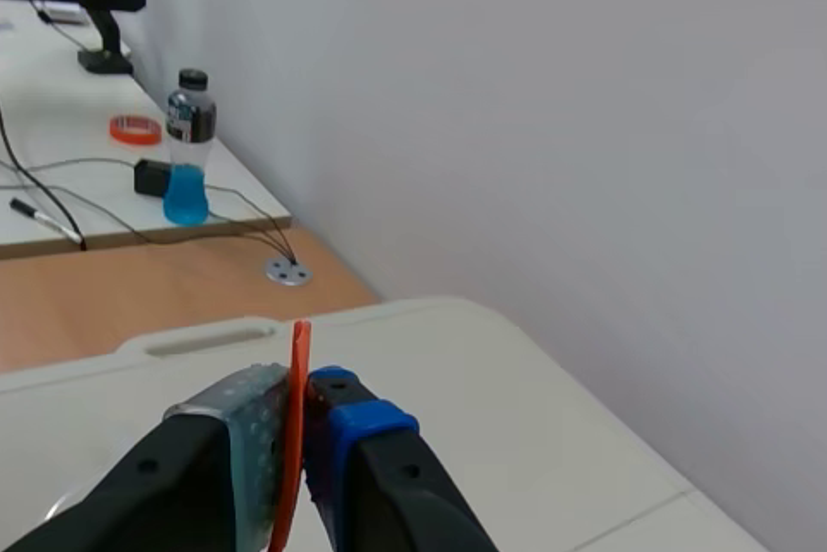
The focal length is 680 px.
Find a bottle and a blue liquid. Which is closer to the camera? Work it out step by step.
Bottle: pixel (191, 110), depth ≈ 93.3 cm
Blue liquid: pixel (184, 202), depth ≈ 103.6 cm
Compare the depths: 93.3 < 103.6
Closer: bottle
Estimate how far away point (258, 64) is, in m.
1.146
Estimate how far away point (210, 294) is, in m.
0.938
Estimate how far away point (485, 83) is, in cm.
76.1
